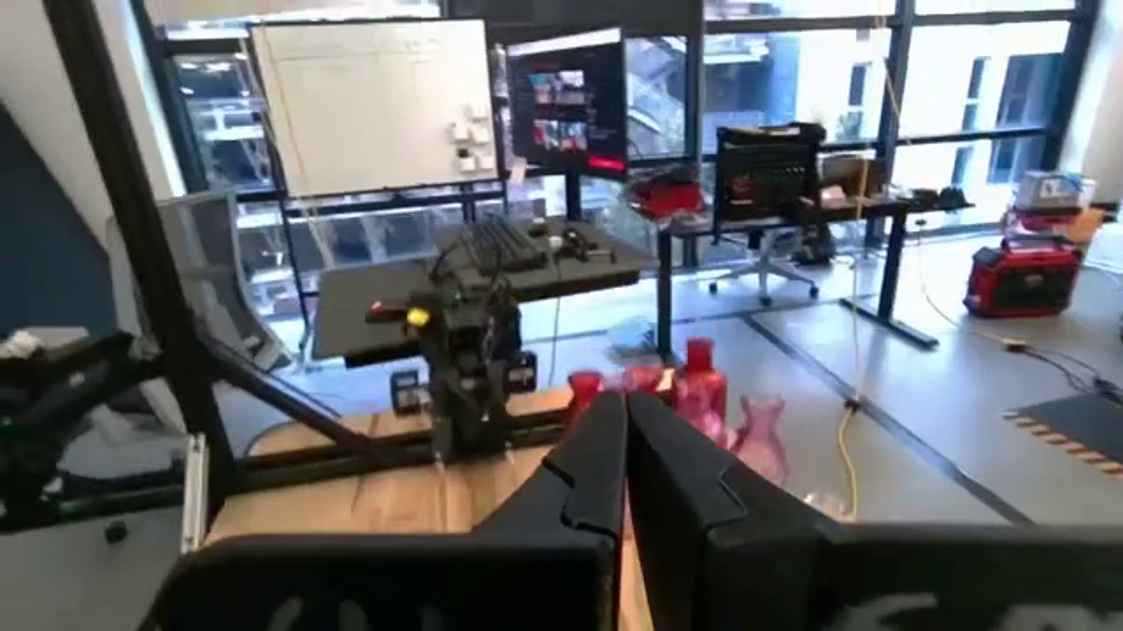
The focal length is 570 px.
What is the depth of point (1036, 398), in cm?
245.4
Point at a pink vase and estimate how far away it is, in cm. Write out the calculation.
Location: (758, 447)
Edges: (732, 443), (779, 440)
Size in the image = sqrt((779 - 732)^2 + (443 - 440)^2) = 47 px
True size: about 4.3 cm
Distance from the camera = focal length * true size / size in the image = 570 * 4.3 / 47 = 52.1 cm
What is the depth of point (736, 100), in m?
3.962
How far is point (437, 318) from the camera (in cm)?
72.9
